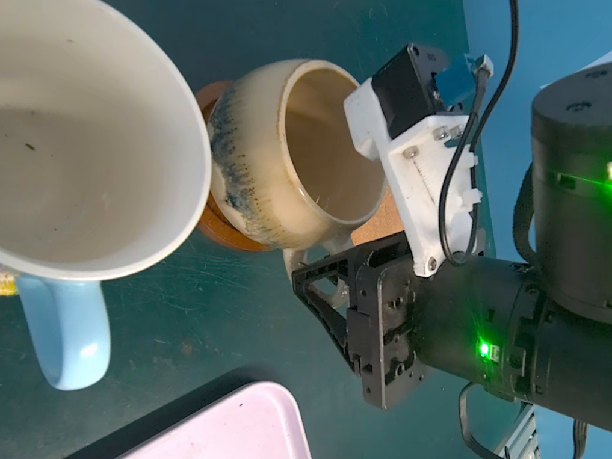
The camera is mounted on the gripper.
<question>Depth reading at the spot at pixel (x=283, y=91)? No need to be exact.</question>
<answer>around 21cm</answer>
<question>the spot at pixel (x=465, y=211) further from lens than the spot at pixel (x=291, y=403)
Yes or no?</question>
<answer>no</answer>
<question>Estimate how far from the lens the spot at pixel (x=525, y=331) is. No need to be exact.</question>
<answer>around 15cm</answer>
